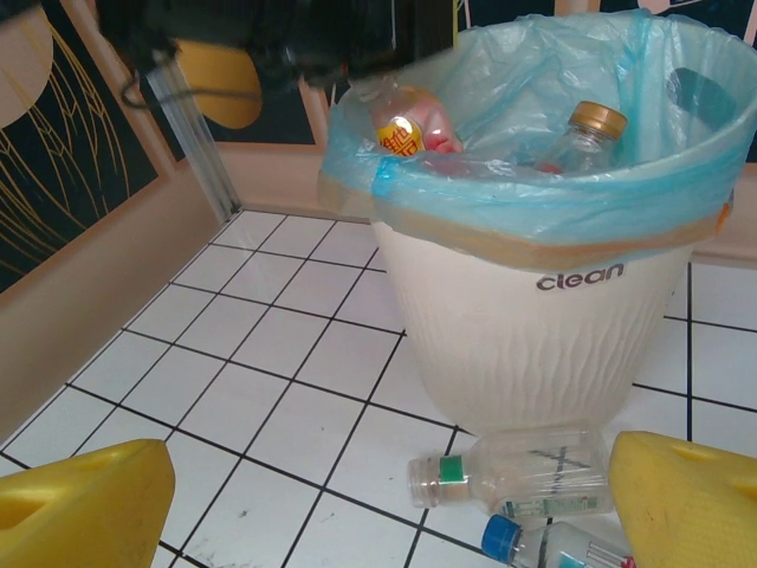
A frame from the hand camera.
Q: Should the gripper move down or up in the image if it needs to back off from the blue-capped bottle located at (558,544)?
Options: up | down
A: up
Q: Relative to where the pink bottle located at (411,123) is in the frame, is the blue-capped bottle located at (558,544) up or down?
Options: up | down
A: down
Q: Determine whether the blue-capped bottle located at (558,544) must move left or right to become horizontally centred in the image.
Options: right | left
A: left
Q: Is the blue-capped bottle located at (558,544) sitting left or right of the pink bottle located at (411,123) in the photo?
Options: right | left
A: right
